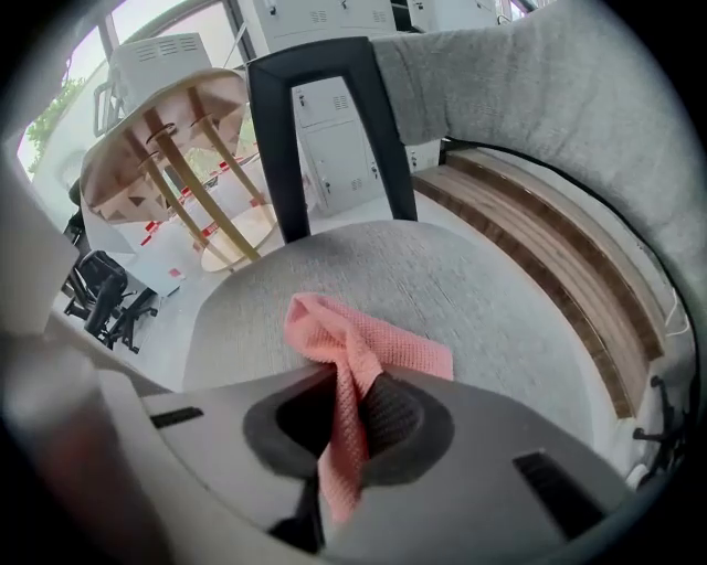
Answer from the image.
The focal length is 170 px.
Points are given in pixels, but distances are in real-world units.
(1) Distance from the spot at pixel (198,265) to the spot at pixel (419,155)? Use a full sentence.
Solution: The distance from the spot at pixel (419,155) to the spot at pixel (198,265) is 1.538 m.
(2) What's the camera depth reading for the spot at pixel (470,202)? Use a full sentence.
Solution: Relative to the camera, the spot at pixel (470,202) sits at a depth of 0.703 m.
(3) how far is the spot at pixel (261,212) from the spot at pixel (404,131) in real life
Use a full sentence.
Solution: Between the spot at pixel (404,131) and the spot at pixel (261,212), the distance is 0.710 m.
